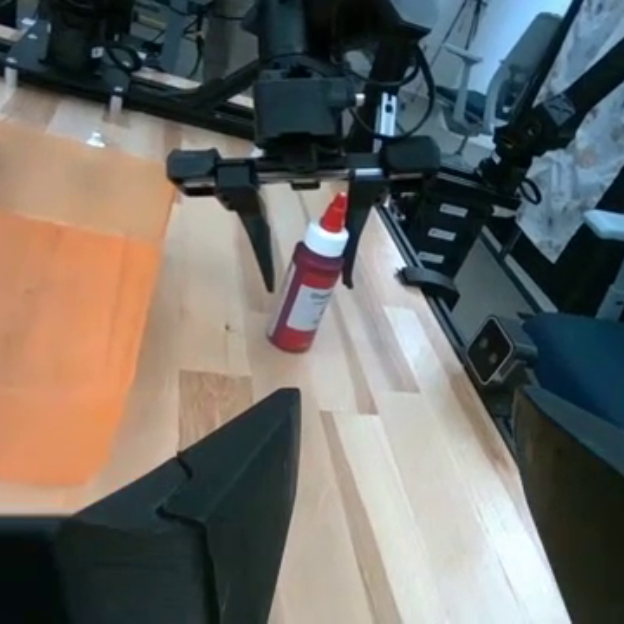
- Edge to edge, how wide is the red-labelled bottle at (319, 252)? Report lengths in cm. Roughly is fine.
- 3 centimeters
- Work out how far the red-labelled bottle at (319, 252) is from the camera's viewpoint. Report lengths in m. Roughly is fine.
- 0.38 meters
